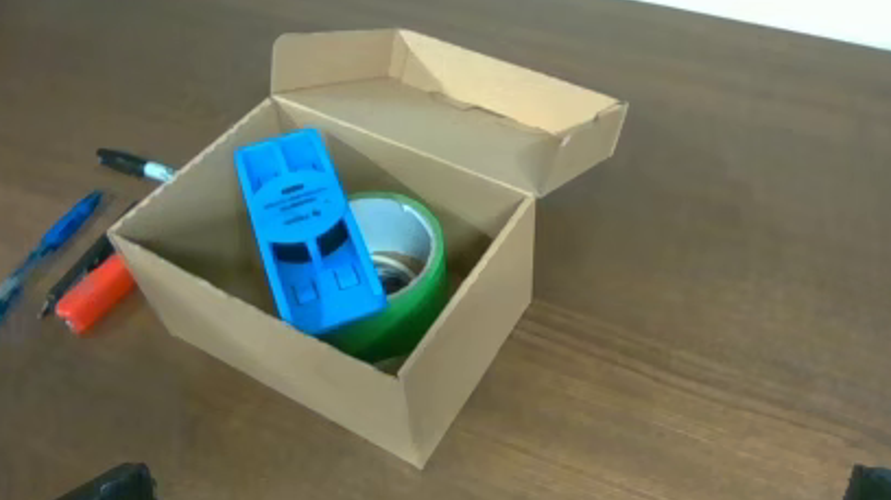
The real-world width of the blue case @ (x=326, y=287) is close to 5 centimeters.
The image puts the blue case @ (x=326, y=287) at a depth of 37 centimeters.
